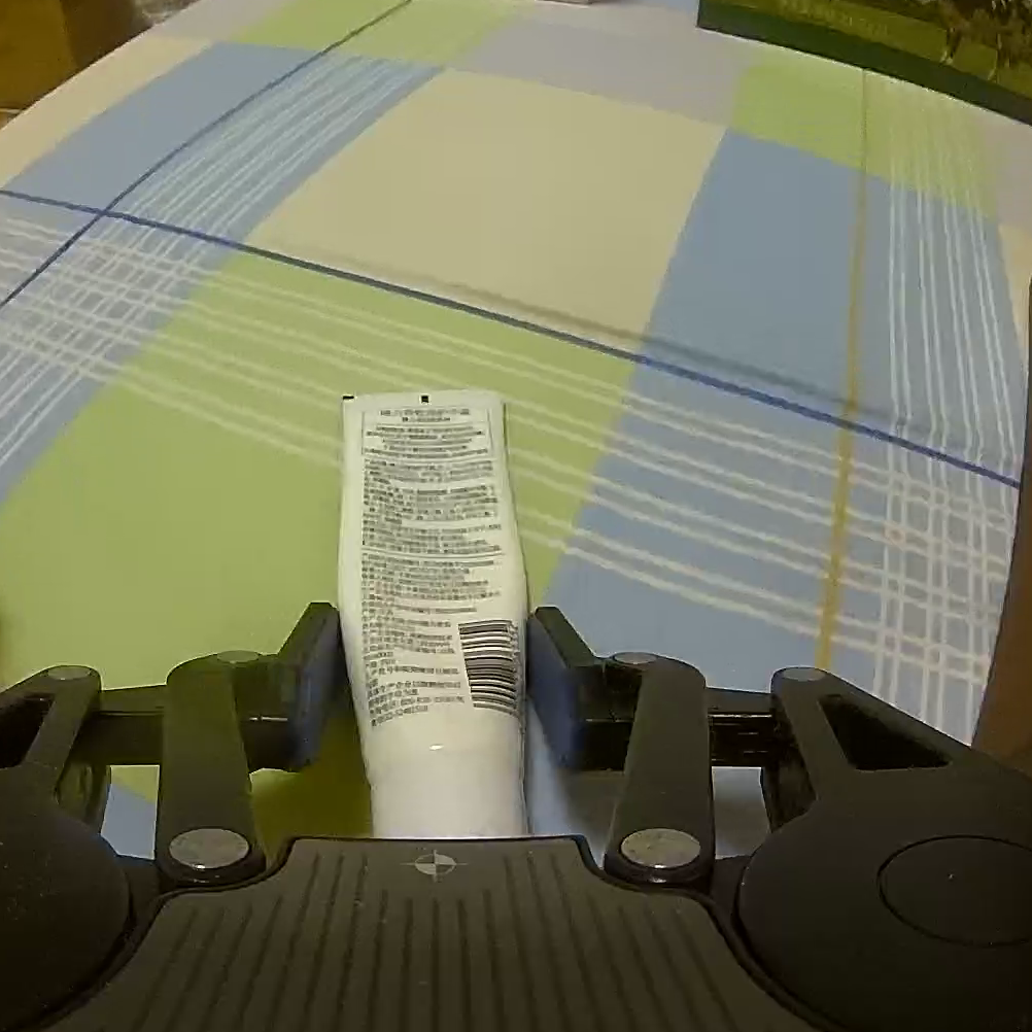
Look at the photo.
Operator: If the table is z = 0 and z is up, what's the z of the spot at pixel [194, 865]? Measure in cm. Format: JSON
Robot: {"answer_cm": 9.8}
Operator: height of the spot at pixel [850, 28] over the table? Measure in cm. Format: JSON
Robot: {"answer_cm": 2.8}
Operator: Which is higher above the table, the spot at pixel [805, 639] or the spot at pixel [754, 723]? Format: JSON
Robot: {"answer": "spot at pixel [754, 723]"}
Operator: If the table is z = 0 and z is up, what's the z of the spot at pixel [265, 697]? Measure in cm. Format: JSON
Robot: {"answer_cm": 6.5}
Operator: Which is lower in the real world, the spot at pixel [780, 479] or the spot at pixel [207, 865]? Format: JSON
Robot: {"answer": "spot at pixel [780, 479]"}
